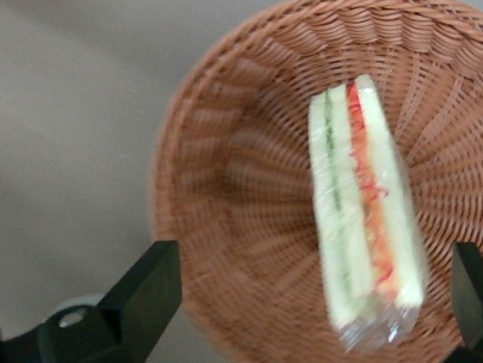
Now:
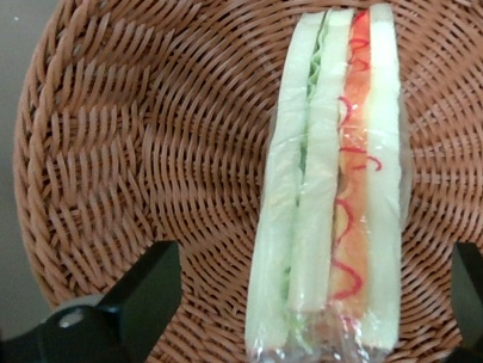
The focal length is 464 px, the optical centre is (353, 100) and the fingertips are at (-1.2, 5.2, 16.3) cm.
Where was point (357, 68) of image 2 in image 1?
[357, 129]
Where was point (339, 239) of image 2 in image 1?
[372, 248]
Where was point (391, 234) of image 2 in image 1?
[404, 236]
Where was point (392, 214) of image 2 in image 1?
[403, 223]
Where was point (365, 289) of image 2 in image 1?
[394, 274]
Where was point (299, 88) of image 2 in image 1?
[323, 155]
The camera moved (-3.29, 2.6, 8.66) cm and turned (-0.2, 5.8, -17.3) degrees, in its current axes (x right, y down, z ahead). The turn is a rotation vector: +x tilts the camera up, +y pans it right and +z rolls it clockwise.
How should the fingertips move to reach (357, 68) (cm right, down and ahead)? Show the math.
Same point in image 1: (357, 129)
Lens distortion: small
Corrected for the turn = (357, 129) rotated by (0.2, -5.8, 17.3) degrees = (302, 120)
Disparity in x = 302 - 357 = -55 px
Pixels from centre = 302 - 353 = -51 px
Depth = (focal length × move right - pixels from centre × move ahead) / disparity = (464 × (-3.29) - (-51) × 8.66) / (-55) = (-1526.56 - (-441.66)) / (-55) = -1084.9 / (-55) = 19.7 cm
Right of the camera = (x - centre x) × depth / focal length = (357 - 353) × 19.7 / 464 = 0.2 cm
Down from the camera = (y - centre y) × depth / focal length = (68 - 100) × 19.7 / 464 = -1.4 cm
From the fingertips = (right, down, depth) - fingertips = (0.2, -1.4, 19.7) - (-1.2, 5.2, 16.3) = (1.4, -6.6, 3.4) cm
Between the fingers? no
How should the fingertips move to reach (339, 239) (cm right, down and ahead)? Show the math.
Same point in image 1: (372, 248)
Lens distortion: small
Corrected for the turn = (372, 248) rotated by (0.2, -5.8, 17.3) degrees = (281, 239)
Disparity in x = 281 - 339 = -58 px
Pixels from centre = 281 - 353 = -72 px
Depth = (focal length × move right - pixels from centre × move ahead) / disparity = (464 × (-3.29) - (-72) × 8.66) / (-58) = (-1526.56 - (-623.52)) / (-58) = -903.04 / (-58) = 15.6 cm
Right of the camera = (x - centre x) × depth / focal length = (339 - 353) × 15.6 / 464 = -0.5 cm
Down from the camera = (y - centre y) × depth / focal length = (239 - 100) × 15.6 / 464 = 4.7 cm
From the fingertips = (right, down, depth) - fingertips = (-0.5, 4.7, 15.6) - (-1.2, 5.2, 16.3) = (0.7, -0.5, -0.7) cm
Between the fingers? yes
